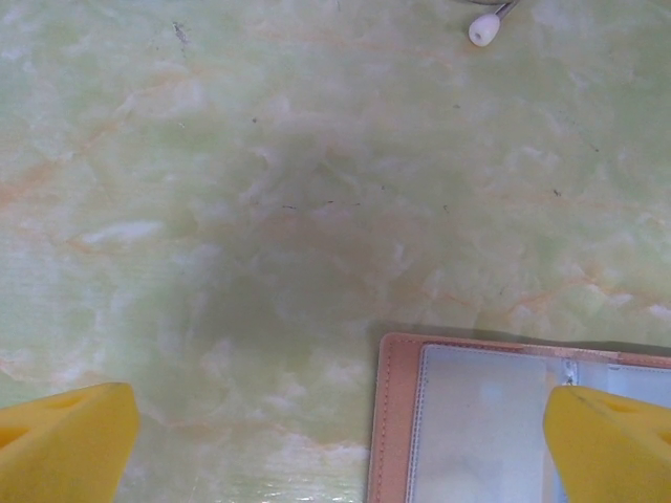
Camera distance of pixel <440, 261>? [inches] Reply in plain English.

Depth: 6.9 in.

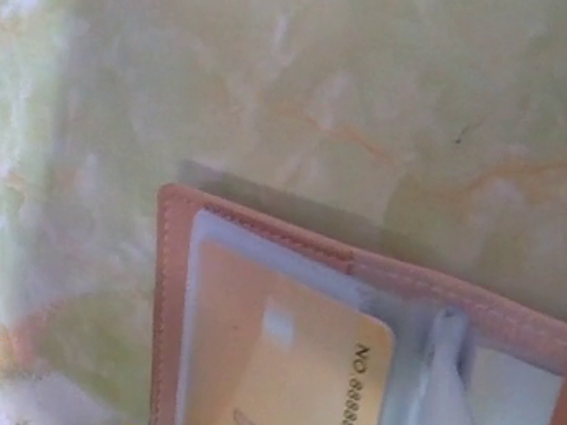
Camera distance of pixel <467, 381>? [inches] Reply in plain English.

Depth: 4.3 in.

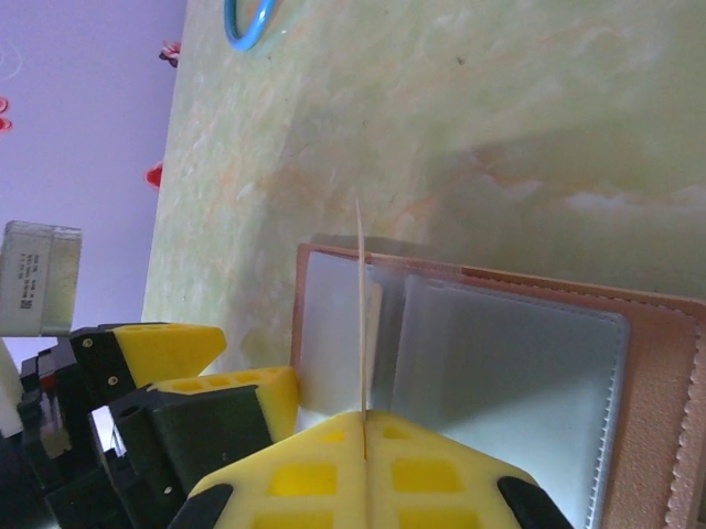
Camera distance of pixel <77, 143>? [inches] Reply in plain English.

Depth: 21.5 in.

